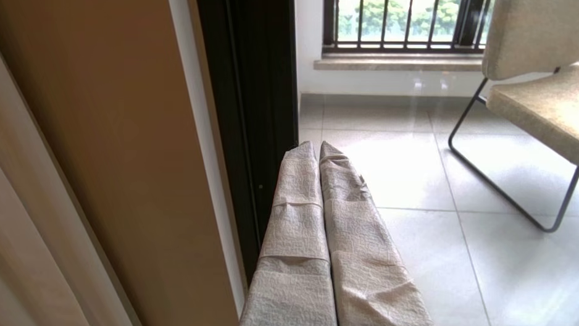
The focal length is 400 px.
Q: Need the farther of the spot at pixel (142, 23) and the spot at pixel (578, 188) from the camera.
A: The spot at pixel (578, 188).
Q: Quick one: depth of the spot at pixel (521, 188)? Roughly is fine.
A: 1.7 m.
Q: Depth to the spot at pixel (415, 220), please. Roughly is fine.
A: 1.6 m.
